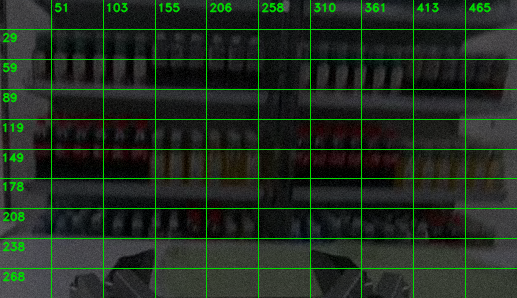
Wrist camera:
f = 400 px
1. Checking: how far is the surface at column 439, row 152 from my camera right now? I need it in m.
around 1.67 metres
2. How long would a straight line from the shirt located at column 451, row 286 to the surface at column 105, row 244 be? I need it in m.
around 0.54 metres
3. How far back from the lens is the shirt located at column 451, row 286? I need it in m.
around 0.61 metres
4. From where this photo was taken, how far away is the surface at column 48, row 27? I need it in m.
around 1.67 metres
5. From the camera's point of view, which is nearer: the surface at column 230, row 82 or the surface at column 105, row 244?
the surface at column 105, row 244
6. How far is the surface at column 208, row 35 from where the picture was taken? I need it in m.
around 1.75 metres
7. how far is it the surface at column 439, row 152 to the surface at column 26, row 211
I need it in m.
around 1.74 metres
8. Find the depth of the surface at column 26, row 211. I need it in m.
around 1.65 metres
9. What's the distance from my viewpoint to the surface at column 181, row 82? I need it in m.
around 1.51 metres
